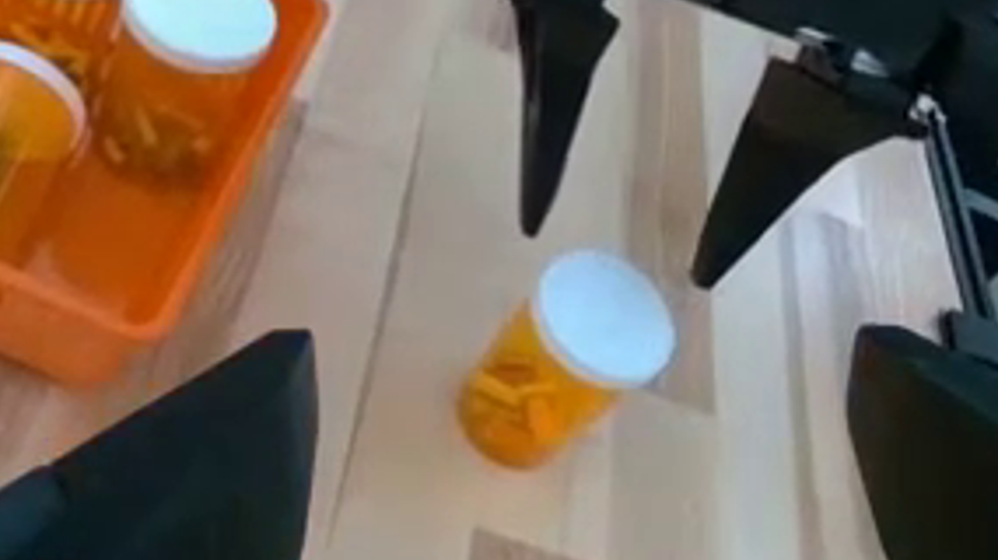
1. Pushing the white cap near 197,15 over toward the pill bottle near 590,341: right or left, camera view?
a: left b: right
b
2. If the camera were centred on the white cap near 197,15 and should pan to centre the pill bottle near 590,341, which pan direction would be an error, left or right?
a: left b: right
a
